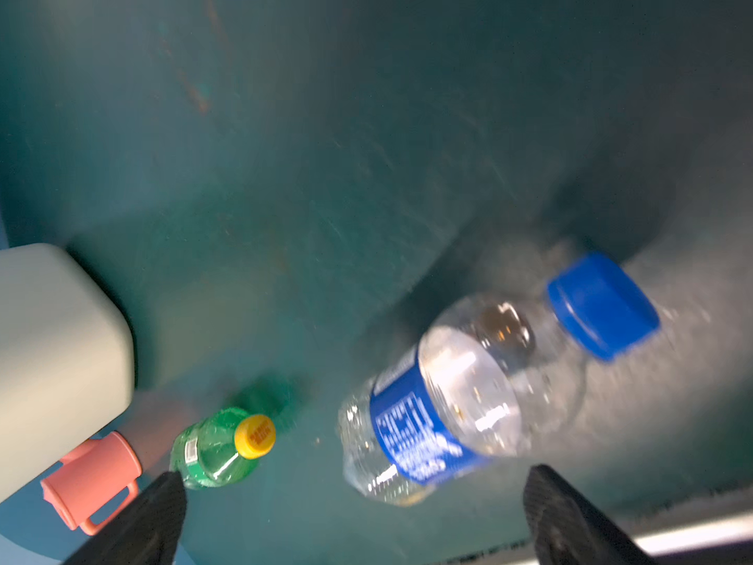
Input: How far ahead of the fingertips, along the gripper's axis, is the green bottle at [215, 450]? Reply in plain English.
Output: To be level with the green bottle at [215, 450], the gripper must still advance 6 inches.
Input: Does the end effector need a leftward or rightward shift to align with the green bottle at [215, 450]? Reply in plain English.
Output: In the photo, the green bottle at [215, 450] is found to the left of the gripper.
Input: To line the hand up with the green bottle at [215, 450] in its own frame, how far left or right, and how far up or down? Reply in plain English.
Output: Aligning the claw with the green bottle at [215, 450] in the gripper's own frame takes 4 inches left and 6 inches down.
